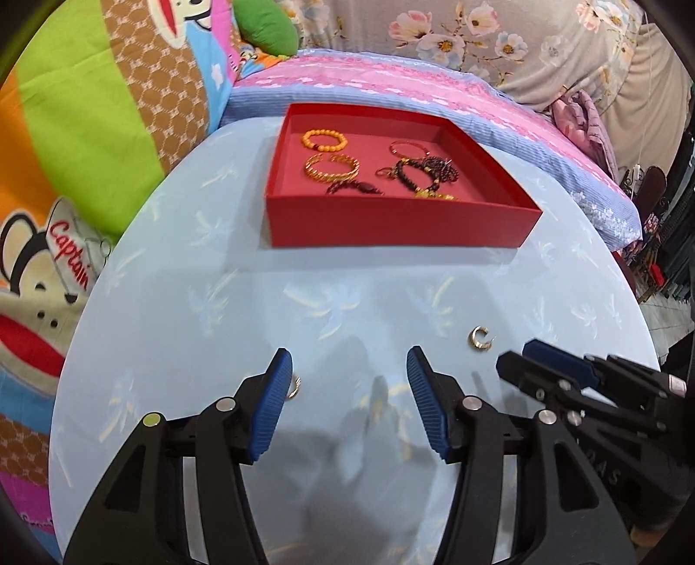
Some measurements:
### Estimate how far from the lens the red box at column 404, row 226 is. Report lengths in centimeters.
19.7 centimeters

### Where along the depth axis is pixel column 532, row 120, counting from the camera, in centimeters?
72.8 centimeters

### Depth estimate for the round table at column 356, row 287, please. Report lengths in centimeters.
18.9 centimeters

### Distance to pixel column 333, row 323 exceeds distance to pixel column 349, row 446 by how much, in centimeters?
4.5 centimeters

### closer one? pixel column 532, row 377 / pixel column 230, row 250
pixel column 532, row 377

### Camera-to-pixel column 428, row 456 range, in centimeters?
12.4 centimeters

